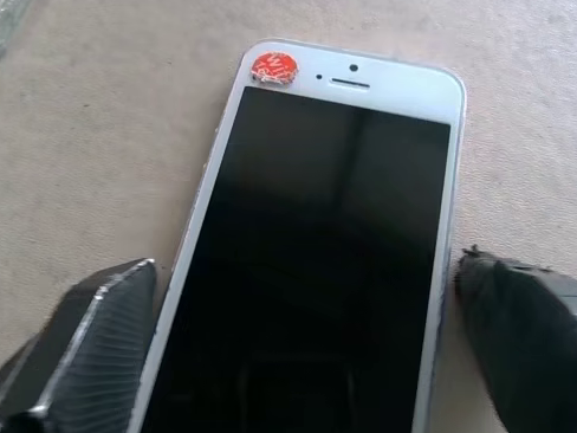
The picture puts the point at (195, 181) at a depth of 11.5 centimetres.
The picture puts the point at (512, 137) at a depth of 12.2 centimetres.
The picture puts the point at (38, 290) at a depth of 10.3 centimetres.
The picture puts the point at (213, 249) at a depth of 10.2 centimetres.
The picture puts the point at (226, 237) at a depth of 10.3 centimetres.
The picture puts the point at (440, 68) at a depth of 12.5 centimetres.
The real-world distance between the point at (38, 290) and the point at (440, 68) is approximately 11.4 centimetres.
